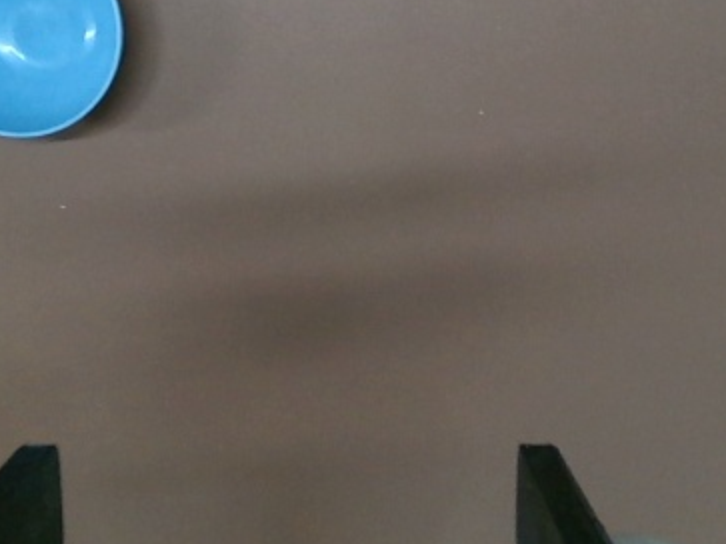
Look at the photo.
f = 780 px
Relative to the gripper, the blue bowl at [17, 35] is on the left.
Counting only the direction the gripper points, the blue bowl at [17, 35] is ahead of the jaw tips by 36 cm.
